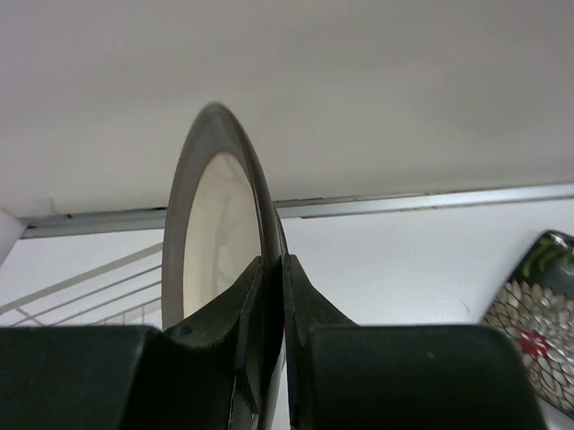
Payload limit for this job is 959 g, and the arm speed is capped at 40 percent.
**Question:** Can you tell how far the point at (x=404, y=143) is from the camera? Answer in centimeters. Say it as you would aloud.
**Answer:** Forty-nine centimetres

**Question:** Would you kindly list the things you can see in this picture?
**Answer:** Black gripper, dark-rimmed round dish, pale rails, patterned dark item, white surface

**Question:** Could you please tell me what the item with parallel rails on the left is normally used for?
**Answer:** Holding dishes upright, most likely

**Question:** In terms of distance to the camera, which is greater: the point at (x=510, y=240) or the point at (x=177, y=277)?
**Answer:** The point at (x=510, y=240)

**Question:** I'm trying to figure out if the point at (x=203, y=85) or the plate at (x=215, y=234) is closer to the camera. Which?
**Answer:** The plate at (x=215, y=234)

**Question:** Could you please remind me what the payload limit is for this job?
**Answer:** The payload limit for this job is 959 g.

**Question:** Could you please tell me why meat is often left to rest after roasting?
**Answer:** Resting lets the juices settle back through the meat so that it stays moist when sliced.

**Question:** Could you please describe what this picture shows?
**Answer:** A black gripper is at a round, dark-rimmed dish seen nearly edge-on, with pale rails on the left and a dark patterned item on the right, all over a white surface.

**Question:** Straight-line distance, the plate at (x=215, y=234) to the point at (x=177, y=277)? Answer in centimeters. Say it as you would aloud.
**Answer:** Six centimetres

